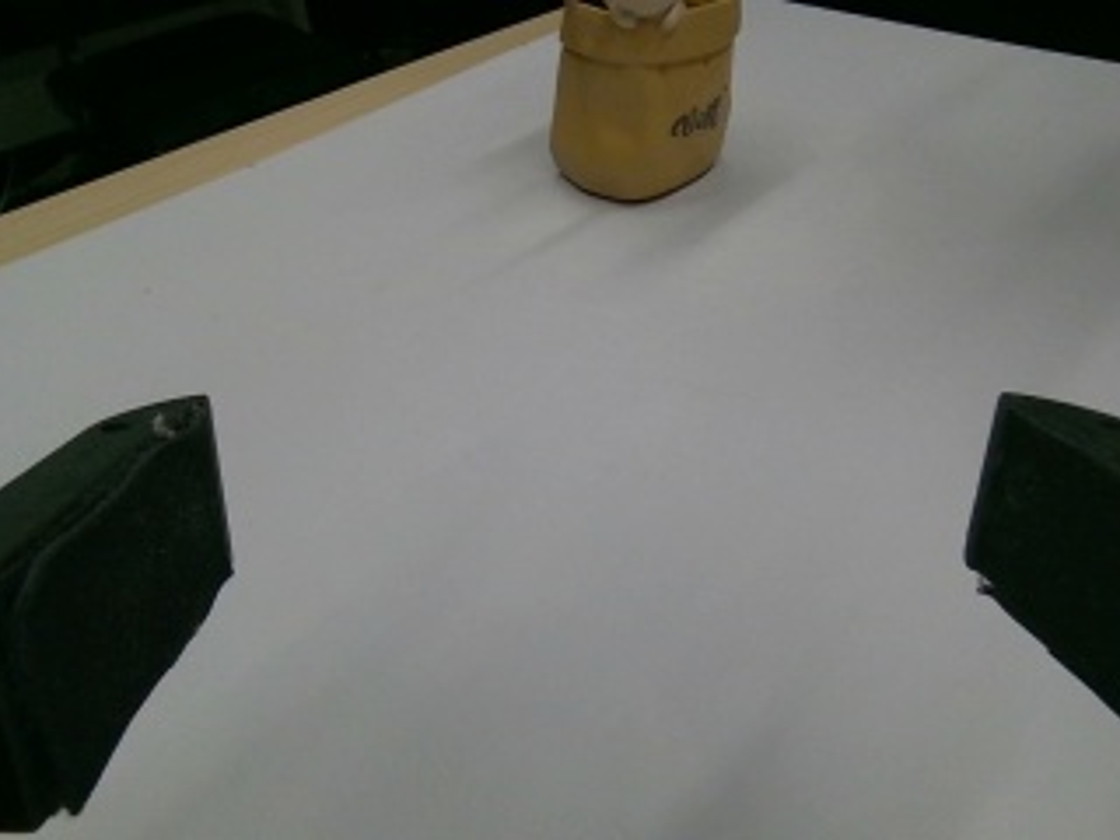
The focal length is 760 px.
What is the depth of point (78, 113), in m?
1.038
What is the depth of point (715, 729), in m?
0.167
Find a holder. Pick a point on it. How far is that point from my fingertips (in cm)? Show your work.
Where the fingertips would meet: pixel (615, 463), depth ≈ 11.2 cm
Holder: pixel (642, 106), depth ≈ 30.9 cm
Forward = object depth − fingertip depth = 30.9 − 11.2 = 19.7 cm
Right of the fingertips ≈ 3.0 cm
Down from the fingertips ≈ -13.4 cm
Straight-line distance = √(forward² + right² + down²) = √(19.7² + 3.0² + (-13.4)²) = 24.0 cm
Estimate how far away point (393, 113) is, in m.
0.428
